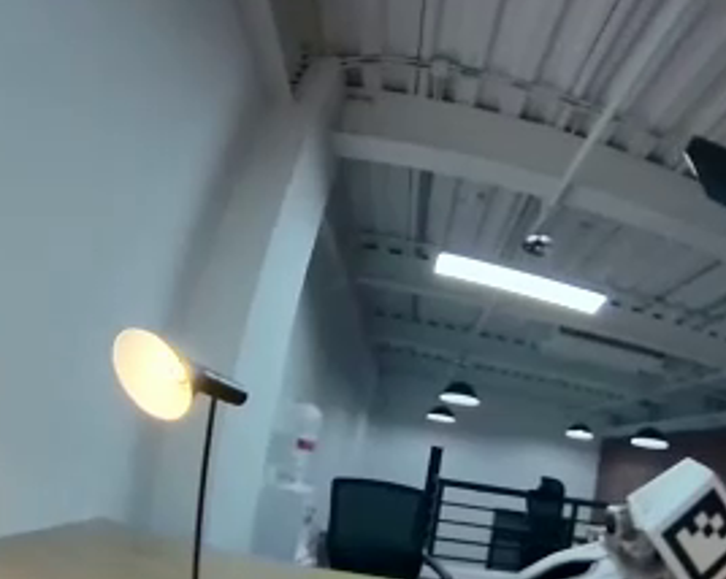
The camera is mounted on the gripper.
Q: Find a lamp. Give the pixel, then the depth in feet.
A: (153, 374), 1.9 feet
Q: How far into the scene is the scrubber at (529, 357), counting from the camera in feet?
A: I don't see any scrubber in this image.
Q: Camera-to-spot at (505, 309) range in feet?
A: 12.1 feet
Q: How far away does the spot at (193, 160) sit from the point where this was shot in feet?
A: 4.9 feet
